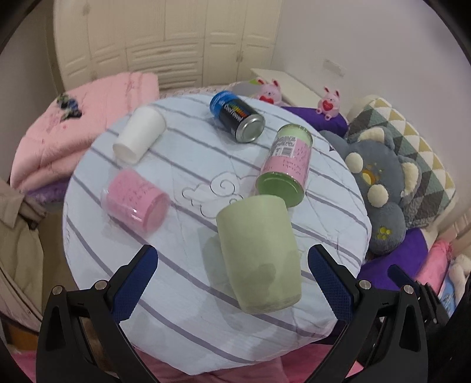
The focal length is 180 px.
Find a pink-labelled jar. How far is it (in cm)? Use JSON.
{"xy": [285, 165], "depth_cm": 21.4}
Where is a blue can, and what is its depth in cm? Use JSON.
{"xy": [238, 118], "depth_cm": 29.0}
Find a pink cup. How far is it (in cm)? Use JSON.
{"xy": [132, 203], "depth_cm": 17.5}
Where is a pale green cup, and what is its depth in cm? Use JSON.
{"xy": [259, 256], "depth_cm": 14.3}
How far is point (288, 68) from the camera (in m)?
1.456
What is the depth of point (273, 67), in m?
1.668
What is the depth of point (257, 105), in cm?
42.7
